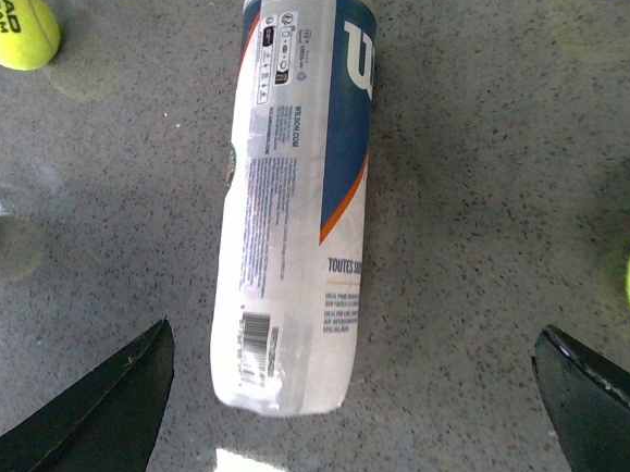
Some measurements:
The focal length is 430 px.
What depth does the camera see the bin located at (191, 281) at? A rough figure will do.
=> Not found
Give a pixel on a can, and its distance along the optical axis in m.
=> (300, 189), 0.20 m
State how much farther from the camera the spot at pixel (551, 88) is than the spot at pixel (291, 293). A rough figure will do.
=> ~0.04 m
Can you tell how far the spot at pixel (201, 238) is from the camera? A rough figure will do.
=> ~0.30 m
